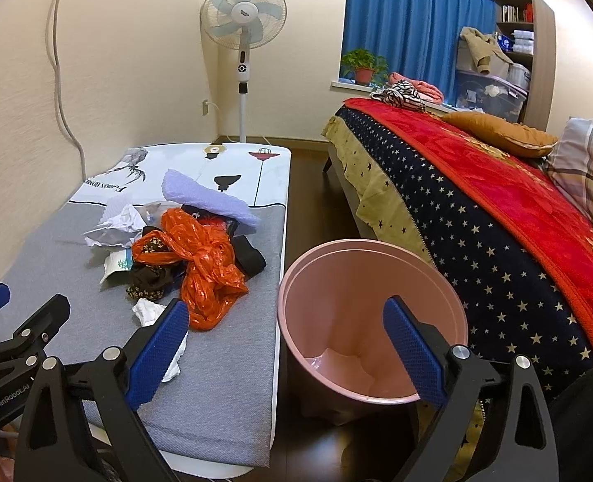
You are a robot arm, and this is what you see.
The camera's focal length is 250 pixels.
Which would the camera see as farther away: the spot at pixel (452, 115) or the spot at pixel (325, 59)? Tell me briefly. It would be the spot at pixel (325, 59).
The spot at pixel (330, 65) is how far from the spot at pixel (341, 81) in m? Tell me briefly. Around 0.16m, point to point.
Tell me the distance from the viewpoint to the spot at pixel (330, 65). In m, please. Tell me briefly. It's 1.32m away.
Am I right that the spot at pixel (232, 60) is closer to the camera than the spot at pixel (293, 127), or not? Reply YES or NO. YES.
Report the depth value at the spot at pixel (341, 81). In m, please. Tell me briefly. Depth: 1.45m.
